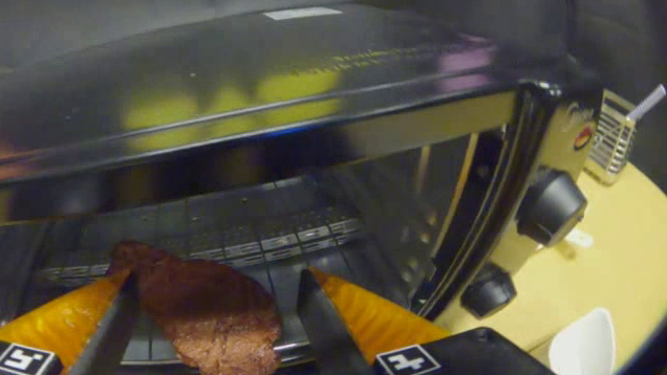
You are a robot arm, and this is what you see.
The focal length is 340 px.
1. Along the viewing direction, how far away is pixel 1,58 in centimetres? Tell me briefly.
Close to 24.6 cm.
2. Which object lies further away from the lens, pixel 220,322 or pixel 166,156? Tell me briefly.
That's pixel 220,322.
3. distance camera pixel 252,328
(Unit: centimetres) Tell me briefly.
14.4 cm, roughly.
